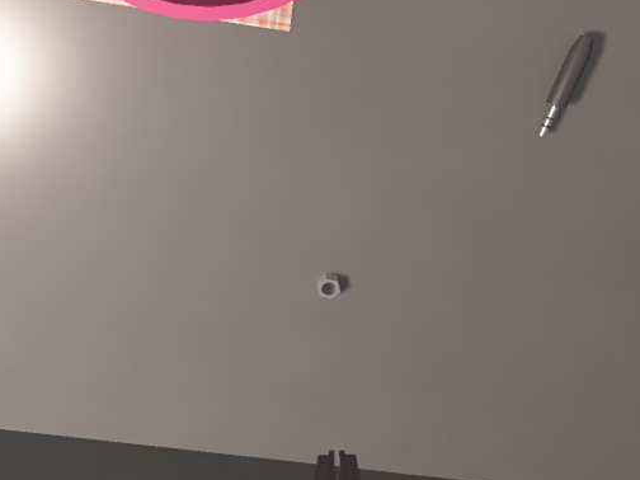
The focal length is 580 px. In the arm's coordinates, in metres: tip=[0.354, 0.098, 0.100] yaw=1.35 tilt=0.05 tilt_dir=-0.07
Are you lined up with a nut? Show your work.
Nut: pixel (325, 291)
Where the gripper would land: (330, 216)
Offset right in the image ≈ -0.003 m
Offset up in the image ≈ -0.038 m
Image right, in the arm's axes = (cos(yaw), sin(yaw)) = (cos(1.35), sin(1.35)) = (0.219, 0.976)
Image up, in the arm's axes = (-sin(yaw), cos(yaw)) = (-0.976, 0.219)
Move = offset right × image right + offset up × image up = -0.003 × (0.219, 0.976) + (-0.038) × (-0.976, 0.219) = (0.036, -0.011) m
New position = tip + move = (0.354, 0.098) + (0.036, -0.011) = (0.390, 0.087) m
Length of the move = √(0.036² + (-0.011)²) = 0.038 m
Lined up (within 0.02 m)? 0.038 ≥ 0.02, so no
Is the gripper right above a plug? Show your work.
Plug: pixel (566, 80)
Where the gripper would land: (330, 216)
Offset right in the image ≈ 0.096 m
Offset up in the image ≈ 0.061 m
Image right, in the arm's axes = (cos(yaw), sin(yaw)) = (cos(1.35), sin(1.35)) = (0.219, 0.976)
Image up, in the arm's axes = (-sin(yaw), cos(yaw)) = (-0.976, 0.219)
Move = offset right × image right + offset up × image up = 0.096 × (0.219, 0.976) + 0.061 × (-0.976, 0.219) = (-0.039, 0.107) m
New position = tip + move = (0.354, 0.098) + (-0.039, 0.107) = (0.315, 0.205) m
Length of the move = √((-0.039)² + 0.107²) = 0.114 m
Lined up (within 0.02 m)? 0.114 ≥ 0.02, so no
